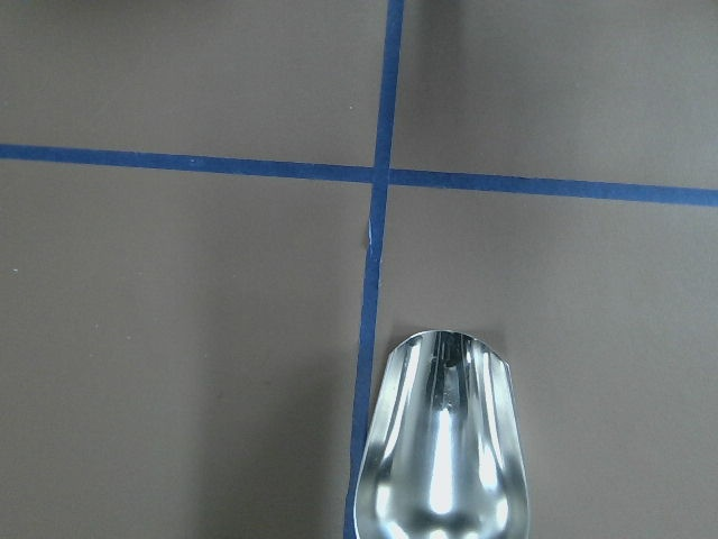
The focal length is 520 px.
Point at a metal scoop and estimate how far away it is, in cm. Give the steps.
Location: (444, 449)
Edges: (368, 435), (518, 435)
Apparent size = 518 − 368 = 150 px
Physical size ≈ 9.0 cm
Depth = focal length × physical size / apparent size = 520 × 9.0 / 150 = 31.2 cm
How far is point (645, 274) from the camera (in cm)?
31.6
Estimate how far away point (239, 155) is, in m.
0.34
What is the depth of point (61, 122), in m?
0.35
